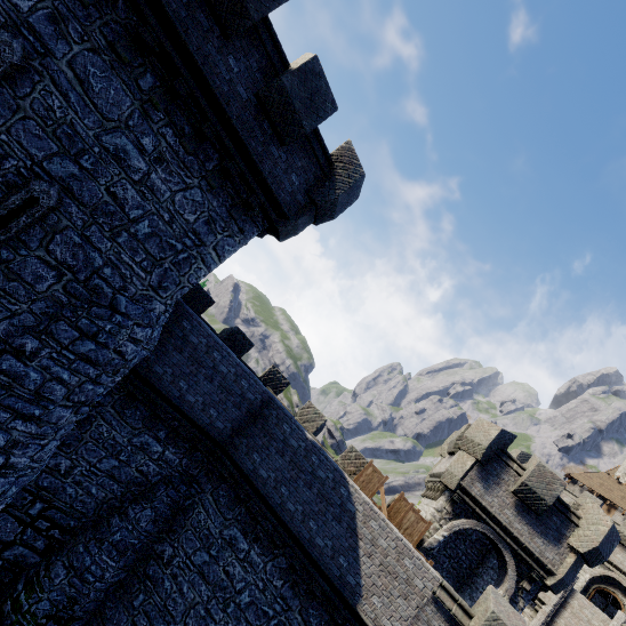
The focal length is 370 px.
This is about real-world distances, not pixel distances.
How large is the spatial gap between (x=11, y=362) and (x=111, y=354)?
1.96 m

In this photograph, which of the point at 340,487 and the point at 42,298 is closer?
the point at 42,298

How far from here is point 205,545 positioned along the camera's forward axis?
12.9 meters

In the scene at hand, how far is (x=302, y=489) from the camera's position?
12.8 meters

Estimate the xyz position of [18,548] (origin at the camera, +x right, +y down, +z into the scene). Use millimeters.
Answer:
(-9573, 7728, 12129)

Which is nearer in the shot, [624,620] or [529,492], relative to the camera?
[529,492]

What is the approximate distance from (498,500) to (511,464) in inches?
66.5

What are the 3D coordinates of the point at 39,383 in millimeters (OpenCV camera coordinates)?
(-6417, 1675, 8877)

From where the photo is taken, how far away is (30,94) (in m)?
7.68

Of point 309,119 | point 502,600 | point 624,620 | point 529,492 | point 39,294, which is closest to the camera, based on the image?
point 39,294

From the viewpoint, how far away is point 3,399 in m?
8.58

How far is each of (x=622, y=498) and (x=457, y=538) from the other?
30.3 m

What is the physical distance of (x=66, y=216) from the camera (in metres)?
8.60

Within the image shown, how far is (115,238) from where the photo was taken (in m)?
9.23

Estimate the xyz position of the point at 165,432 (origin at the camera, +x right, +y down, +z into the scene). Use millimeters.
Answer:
(-5334, 4358, 13384)

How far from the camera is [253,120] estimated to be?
9516 millimetres

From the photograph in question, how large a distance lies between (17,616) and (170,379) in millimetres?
8170

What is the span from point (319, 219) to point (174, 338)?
6.29 metres

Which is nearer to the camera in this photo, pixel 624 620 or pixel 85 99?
pixel 85 99

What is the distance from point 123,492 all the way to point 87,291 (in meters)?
8.01

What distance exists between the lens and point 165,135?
9066mm

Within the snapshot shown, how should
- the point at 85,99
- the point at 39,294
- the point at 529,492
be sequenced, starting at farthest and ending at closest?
the point at 529,492, the point at 39,294, the point at 85,99

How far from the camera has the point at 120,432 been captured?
12821 millimetres
